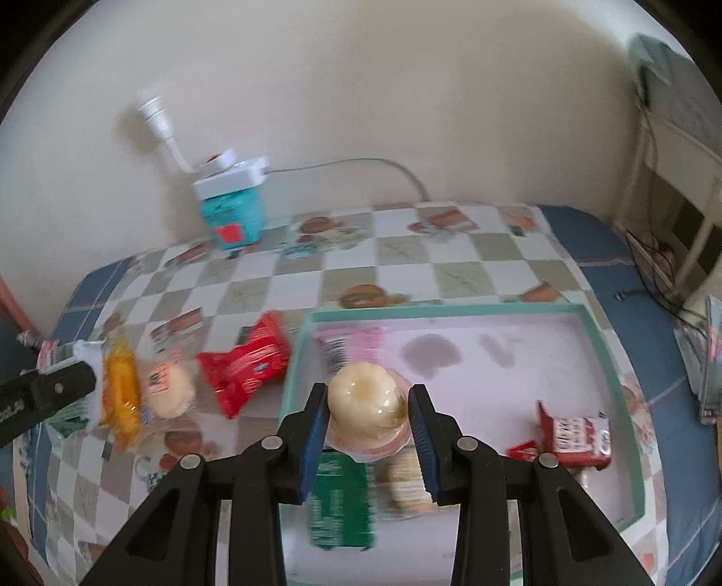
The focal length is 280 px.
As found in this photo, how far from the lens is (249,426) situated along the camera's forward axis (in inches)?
8.66

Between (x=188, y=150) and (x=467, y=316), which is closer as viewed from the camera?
(x=467, y=316)

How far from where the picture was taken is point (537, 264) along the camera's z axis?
0.316 metres

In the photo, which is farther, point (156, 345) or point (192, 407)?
point (156, 345)

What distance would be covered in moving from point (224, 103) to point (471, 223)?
1.374 feet

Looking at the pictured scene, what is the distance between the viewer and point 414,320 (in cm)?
25.9

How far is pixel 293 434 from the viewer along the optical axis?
0.081m

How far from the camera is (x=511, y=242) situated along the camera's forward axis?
348 millimetres

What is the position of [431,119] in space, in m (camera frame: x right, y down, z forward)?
(0.097, -0.294, 0.325)

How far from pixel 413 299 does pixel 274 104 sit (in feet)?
1.109

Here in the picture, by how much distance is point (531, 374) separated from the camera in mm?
222

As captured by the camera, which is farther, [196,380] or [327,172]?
[327,172]

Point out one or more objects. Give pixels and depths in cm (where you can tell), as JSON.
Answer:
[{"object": "green packet", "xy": [341, 501], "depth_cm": 15.3}, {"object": "green-rimmed tray", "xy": [605, 356]}, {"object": "table", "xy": [602, 293], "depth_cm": 27.5}, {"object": "pink packet", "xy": [350, 345], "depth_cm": 21.9}, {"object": "pale yellow jelly cup", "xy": [366, 406], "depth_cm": 9.7}, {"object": "red-and-white packet", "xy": [571, 435], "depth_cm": 15.7}]

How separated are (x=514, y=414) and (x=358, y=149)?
0.396 m

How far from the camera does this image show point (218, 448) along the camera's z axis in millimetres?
206

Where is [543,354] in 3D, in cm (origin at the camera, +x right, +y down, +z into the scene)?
(17.7, 3.6, 23.3)

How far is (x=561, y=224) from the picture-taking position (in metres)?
0.378
